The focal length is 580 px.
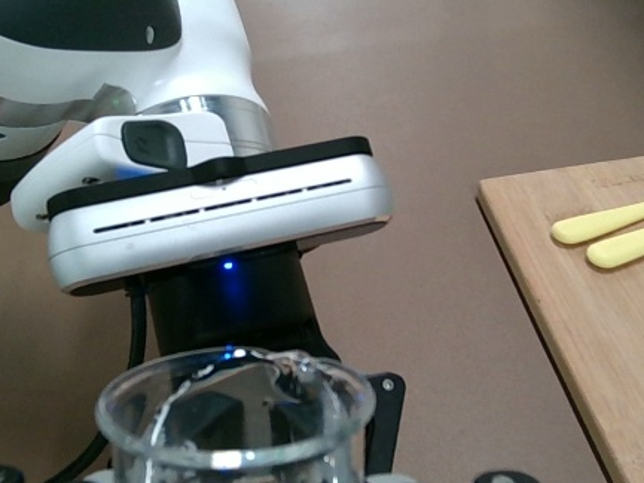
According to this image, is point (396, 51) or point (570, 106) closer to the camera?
point (570, 106)

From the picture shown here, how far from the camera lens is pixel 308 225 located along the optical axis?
0.19m

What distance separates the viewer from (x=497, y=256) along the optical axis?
0.44m

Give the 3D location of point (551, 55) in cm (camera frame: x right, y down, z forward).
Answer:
(25.0, -20.3, 63.2)

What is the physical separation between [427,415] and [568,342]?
0.10 metres

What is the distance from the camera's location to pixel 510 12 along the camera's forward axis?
28.08 inches

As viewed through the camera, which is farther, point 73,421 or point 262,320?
point 73,421

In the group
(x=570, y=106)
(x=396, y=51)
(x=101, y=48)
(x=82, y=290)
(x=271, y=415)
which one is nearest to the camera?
(x=271, y=415)

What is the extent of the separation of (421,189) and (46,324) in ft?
1.05

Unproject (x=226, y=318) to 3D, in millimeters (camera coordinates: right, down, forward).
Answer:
(-33, 26, 196)

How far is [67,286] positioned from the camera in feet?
0.57

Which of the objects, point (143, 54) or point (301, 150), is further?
point (143, 54)

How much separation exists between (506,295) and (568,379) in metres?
0.08

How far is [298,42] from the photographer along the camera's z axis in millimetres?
705

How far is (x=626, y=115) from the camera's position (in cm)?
54.8

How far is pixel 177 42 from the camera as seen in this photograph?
0.750 ft

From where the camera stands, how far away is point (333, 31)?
71.6 cm

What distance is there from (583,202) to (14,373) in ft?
1.44

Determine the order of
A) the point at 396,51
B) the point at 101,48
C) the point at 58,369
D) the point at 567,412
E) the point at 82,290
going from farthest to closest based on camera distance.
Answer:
the point at 396,51, the point at 58,369, the point at 567,412, the point at 101,48, the point at 82,290

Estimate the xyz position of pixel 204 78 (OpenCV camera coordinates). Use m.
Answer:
(-0.048, -0.066, 0.231)

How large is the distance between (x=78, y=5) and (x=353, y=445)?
170 millimetres

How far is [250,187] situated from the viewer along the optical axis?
0.19m

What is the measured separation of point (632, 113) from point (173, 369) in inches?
21.58
